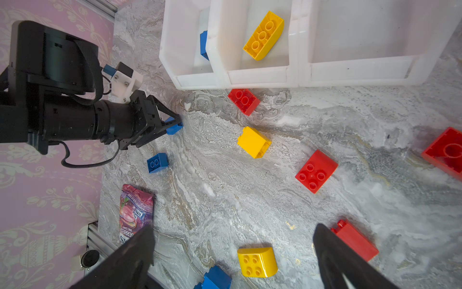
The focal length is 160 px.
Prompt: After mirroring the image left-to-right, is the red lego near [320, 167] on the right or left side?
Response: left

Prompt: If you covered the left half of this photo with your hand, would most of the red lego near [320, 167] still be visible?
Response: yes

